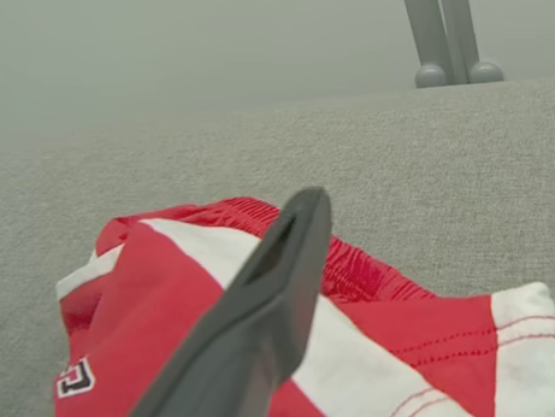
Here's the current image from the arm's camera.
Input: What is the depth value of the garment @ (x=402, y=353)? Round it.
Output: 17cm from the camera.
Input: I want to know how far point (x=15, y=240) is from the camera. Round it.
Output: The camera is 40cm from point (x=15, y=240).
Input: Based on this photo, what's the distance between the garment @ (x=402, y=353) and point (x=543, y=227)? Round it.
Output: I get 12cm.
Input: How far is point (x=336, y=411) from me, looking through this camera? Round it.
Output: It's roughly 16cm from the lens.
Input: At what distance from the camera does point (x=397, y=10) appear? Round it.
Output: It's about 67cm away.
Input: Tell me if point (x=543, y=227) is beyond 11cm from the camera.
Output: yes
